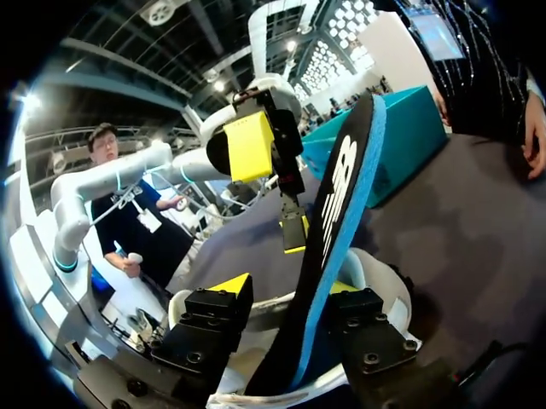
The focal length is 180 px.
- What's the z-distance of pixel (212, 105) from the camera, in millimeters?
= 6590
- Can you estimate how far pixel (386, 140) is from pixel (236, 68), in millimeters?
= 7769
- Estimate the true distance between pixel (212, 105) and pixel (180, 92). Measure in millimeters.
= 1867
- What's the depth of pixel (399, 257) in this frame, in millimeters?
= 189
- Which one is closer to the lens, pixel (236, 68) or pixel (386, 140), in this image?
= pixel (386, 140)
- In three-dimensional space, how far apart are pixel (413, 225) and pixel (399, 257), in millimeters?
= 58
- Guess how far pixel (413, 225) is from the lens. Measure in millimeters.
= 209
